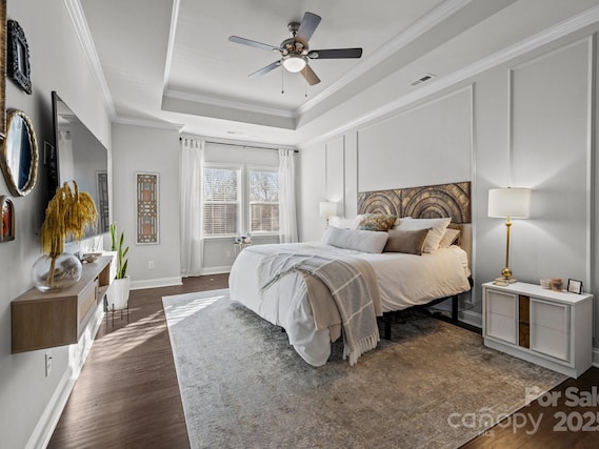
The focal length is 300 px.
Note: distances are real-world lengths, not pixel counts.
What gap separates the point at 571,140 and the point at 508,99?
732mm

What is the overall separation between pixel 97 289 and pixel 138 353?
1.04 m

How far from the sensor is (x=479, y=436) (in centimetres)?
171

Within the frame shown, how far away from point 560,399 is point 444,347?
2.79ft

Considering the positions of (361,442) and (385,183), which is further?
(385,183)

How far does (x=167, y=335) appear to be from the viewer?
3.10 metres

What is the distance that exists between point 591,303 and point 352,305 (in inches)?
74.5

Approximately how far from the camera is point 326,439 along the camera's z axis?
1.67 m

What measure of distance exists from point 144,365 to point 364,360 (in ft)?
6.02

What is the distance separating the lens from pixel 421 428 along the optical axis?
1.76 meters

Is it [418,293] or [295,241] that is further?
[295,241]

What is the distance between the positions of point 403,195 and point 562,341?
8.00 ft

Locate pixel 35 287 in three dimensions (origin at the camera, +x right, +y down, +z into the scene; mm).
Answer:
(-1411, 338, 1611)

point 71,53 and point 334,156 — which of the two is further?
point 334,156

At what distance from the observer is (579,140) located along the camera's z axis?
104 inches

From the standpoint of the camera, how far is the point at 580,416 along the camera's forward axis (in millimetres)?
1900

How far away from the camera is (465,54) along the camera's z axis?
10.1 feet

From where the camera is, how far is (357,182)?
5.26m

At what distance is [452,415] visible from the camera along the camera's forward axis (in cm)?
186

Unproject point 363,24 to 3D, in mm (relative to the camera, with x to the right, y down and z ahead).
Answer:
(646, -2015, 3071)

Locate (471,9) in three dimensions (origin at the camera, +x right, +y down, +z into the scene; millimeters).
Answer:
(1468, -1838, 2617)

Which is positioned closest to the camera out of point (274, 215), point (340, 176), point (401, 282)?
point (401, 282)

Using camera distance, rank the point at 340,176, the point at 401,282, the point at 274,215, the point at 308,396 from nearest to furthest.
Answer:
the point at 308,396, the point at 401,282, the point at 340,176, the point at 274,215
